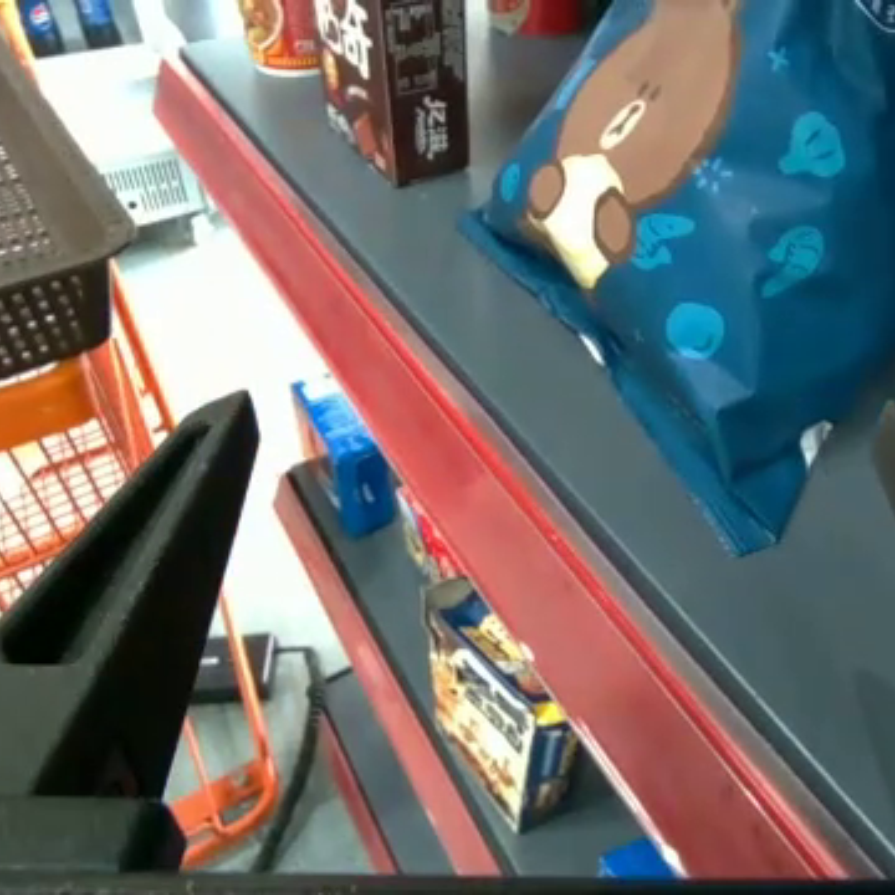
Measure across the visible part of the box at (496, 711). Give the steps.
Actual span ≈ 16.5 cm
Edge pixels: (425, 605), (557, 803)
Span in pixels = √((557 − 425)² + (803 − 605)²) = 238 px
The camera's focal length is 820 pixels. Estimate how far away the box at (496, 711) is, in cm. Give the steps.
Distance from the camera = focal length × actual span / span in pixels = 820 × 16.5 / 238 = 56.8 cm
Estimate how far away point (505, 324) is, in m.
0.33
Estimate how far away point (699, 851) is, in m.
0.22
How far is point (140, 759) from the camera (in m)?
0.08
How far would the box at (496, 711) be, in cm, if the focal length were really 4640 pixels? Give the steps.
Distance from the camera = focal length × actual span / span in pixels = 4640 × 16.5 / 238 = 321.7 cm
